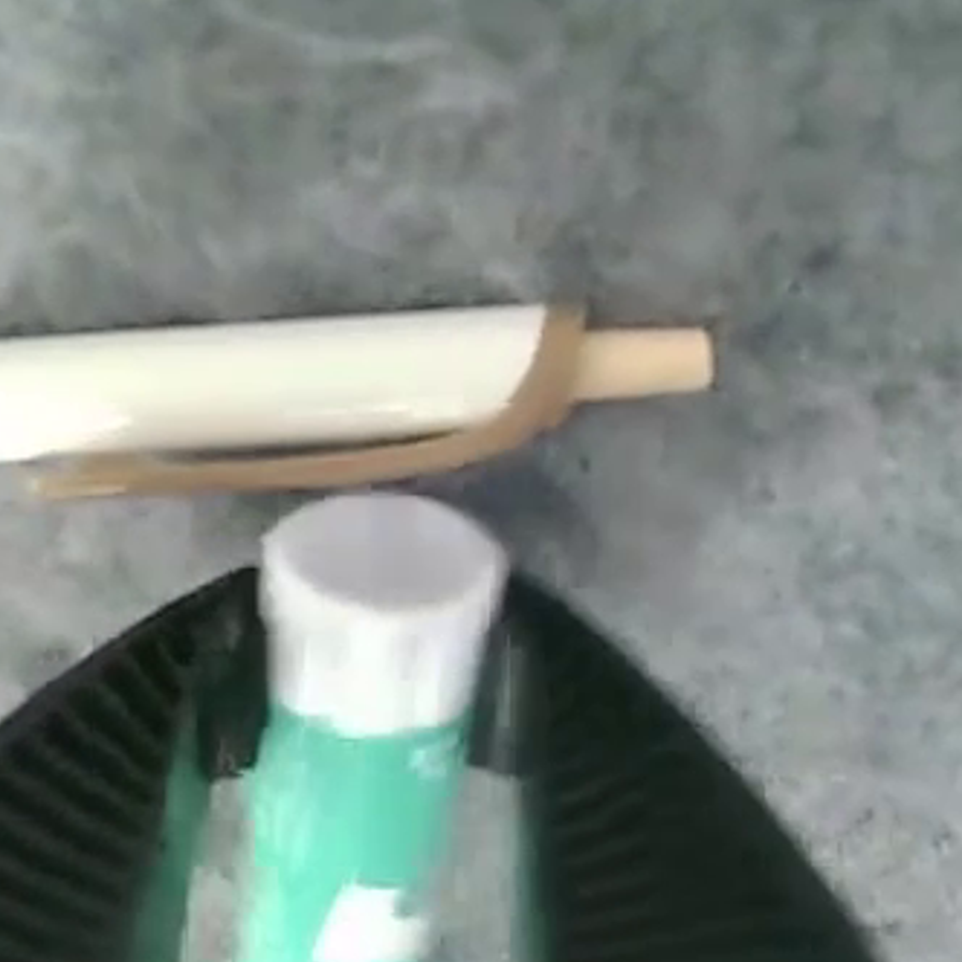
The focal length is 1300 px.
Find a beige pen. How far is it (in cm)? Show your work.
Position in the image: (21, 407)
Endpoints: (74, 335), (84, 494)
Size in the image = sqrt((84 - 74)**2 + (494 - 335)**2) = 159 px
Physical size ~ 1.4 cm
Distance = focal length * physical size / size in the image = 1300 * 1.4 / 159 = 11.4 cm
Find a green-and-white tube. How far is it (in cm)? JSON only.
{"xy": [346, 870], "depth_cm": 11.7}
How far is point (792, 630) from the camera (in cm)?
12.7
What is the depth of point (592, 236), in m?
0.113
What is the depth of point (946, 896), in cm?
13.9
